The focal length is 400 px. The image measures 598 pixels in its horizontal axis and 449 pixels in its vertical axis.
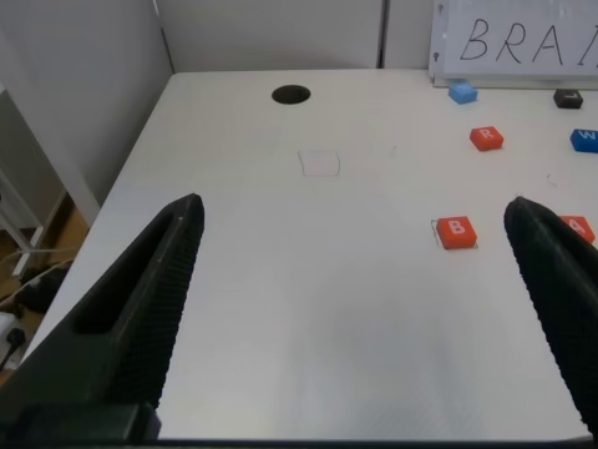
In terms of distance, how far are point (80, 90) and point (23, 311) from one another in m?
1.002

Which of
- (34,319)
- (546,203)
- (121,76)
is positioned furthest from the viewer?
(34,319)

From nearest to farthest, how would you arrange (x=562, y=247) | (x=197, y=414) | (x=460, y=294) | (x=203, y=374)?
(x=562, y=247) < (x=197, y=414) < (x=203, y=374) < (x=460, y=294)

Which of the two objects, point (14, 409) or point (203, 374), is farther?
point (203, 374)

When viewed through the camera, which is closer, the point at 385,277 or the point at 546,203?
the point at 385,277

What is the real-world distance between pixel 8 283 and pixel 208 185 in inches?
46.45

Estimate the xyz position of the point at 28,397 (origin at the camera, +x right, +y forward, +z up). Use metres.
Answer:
(-0.043, 0.066, -0.027)

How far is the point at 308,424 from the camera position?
278 mm

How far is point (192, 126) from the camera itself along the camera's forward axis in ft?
1.822

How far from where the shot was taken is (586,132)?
48.4 centimetres

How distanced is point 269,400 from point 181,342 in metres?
0.088

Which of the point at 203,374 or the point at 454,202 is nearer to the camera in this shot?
the point at 203,374

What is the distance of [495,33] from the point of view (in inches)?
22.61

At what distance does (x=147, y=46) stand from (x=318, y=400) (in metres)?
0.574

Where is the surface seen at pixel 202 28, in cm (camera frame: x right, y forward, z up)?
(-15.3, 64.6, 31.3)

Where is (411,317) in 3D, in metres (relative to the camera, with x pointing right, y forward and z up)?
(0.095, 0.334, -0.078)

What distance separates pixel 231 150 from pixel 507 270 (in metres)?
0.345

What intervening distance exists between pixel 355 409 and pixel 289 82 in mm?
499

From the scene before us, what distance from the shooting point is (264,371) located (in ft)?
1.008

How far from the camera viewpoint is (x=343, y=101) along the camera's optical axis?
0.585 meters

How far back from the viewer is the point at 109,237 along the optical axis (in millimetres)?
414

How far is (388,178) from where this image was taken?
46.3 cm

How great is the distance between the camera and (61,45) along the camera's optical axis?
0.440m
